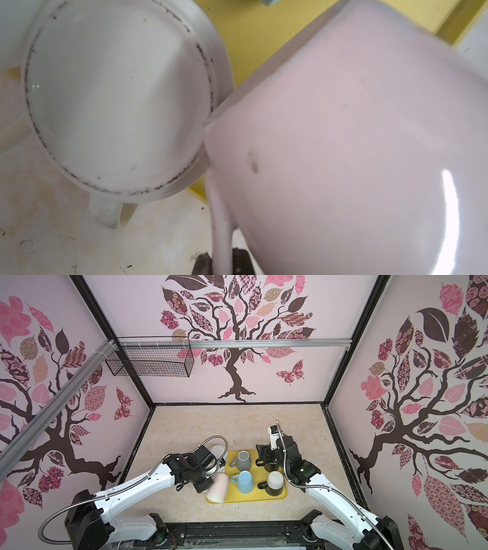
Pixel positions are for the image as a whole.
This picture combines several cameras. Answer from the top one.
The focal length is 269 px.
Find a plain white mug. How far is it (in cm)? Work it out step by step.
Location: (120, 88)
Edge pixels: (38, 137), (219, 34)
Span in the image = sqrt((219 - 38)^2 + (137 - 34)^2) = 208 px
Physical span: about 7.7 cm
Depth = focal length * physical span / span in the image = 269 * 7.7 / 208 = 10.0 cm
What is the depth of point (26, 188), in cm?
20.1
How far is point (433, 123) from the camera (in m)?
0.053
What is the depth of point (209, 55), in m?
0.094
